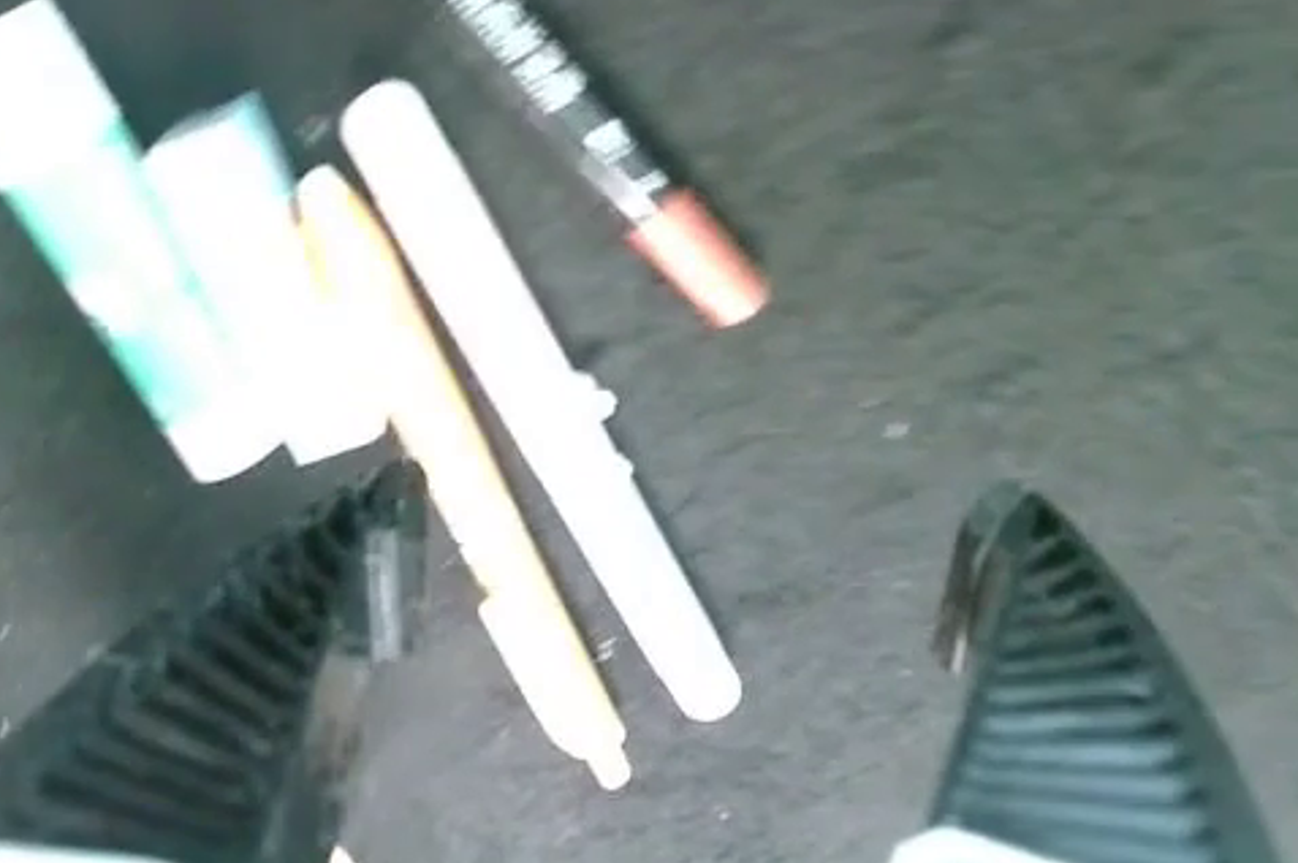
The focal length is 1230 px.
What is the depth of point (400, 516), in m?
0.127
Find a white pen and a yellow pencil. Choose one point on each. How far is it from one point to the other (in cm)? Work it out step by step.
White pen: at (533, 392), depth ≈ 22.4 cm
Yellow pencil: at (454, 492), depth ≈ 23.1 cm
Offset in the image plane ≈ 2.4 cm
Depth offset = 23.1 − 22.4 = 0.7 cm
Total distance = √(offset in the image plane² + depth offset²) = √(2.4² + 0.7²) = 2.5 cm
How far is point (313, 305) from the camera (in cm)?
21.4
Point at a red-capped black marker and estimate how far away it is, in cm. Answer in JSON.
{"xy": [454, 1], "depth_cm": 19.0}
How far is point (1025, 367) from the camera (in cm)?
22.5
